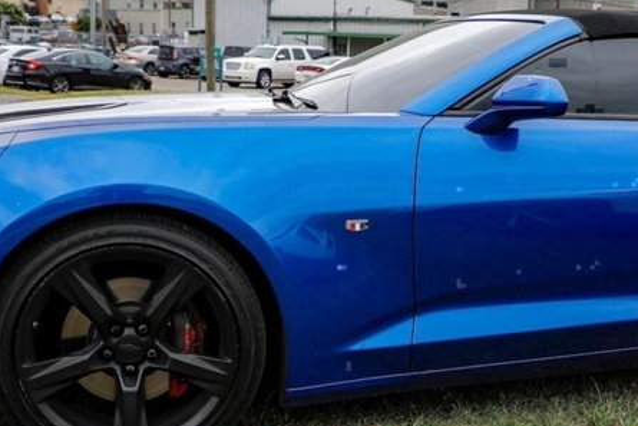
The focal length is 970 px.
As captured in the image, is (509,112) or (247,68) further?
(247,68)

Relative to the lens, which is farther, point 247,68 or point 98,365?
point 247,68

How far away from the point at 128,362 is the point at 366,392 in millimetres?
696

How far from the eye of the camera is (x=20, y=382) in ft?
9.06

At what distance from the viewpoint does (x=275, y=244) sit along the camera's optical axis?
2817 mm

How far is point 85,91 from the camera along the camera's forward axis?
86.8ft

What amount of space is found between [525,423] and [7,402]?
5.13 feet

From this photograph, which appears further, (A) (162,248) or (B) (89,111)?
(B) (89,111)

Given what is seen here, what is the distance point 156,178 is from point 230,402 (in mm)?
668

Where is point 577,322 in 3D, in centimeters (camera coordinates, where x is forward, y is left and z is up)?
(305, -83, -35)

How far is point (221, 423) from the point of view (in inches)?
113

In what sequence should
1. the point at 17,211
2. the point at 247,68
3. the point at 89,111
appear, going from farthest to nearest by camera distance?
the point at 247,68, the point at 89,111, the point at 17,211

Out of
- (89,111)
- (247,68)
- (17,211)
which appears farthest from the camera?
(247,68)

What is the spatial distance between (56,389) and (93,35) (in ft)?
220

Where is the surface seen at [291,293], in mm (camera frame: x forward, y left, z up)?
(2840, 76, -232)

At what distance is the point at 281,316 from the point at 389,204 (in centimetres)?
45

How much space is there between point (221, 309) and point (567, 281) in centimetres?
108

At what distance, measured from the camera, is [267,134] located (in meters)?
2.90

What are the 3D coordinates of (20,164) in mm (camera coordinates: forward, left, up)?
(2778, 779, 121)

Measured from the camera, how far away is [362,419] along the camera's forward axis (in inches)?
126

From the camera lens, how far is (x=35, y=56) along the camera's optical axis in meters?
26.8

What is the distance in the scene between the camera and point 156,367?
283 cm

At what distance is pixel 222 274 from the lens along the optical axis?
2.80 m
